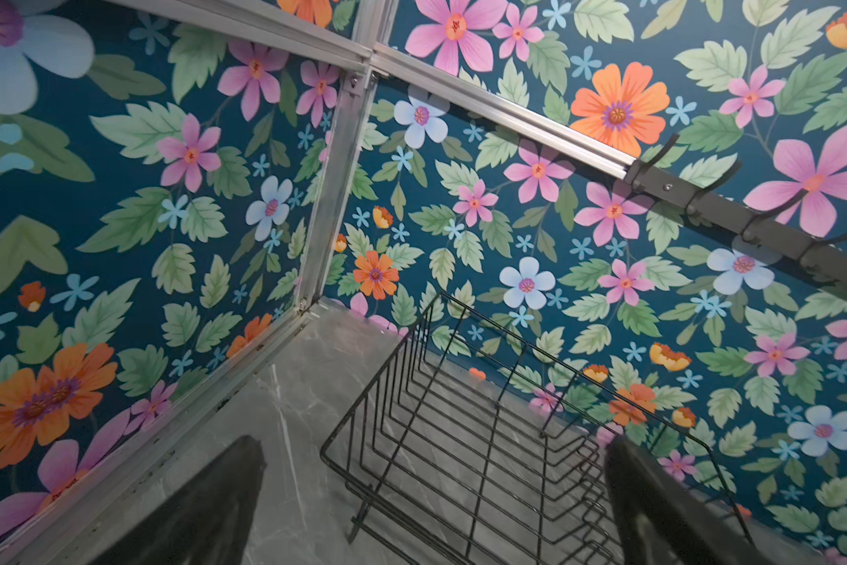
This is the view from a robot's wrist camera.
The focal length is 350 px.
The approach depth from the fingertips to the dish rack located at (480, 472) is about 22.9 centimeters.
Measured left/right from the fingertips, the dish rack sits 6.4 centimeters to the right.
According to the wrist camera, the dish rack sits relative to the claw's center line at 35.6 centimeters down.
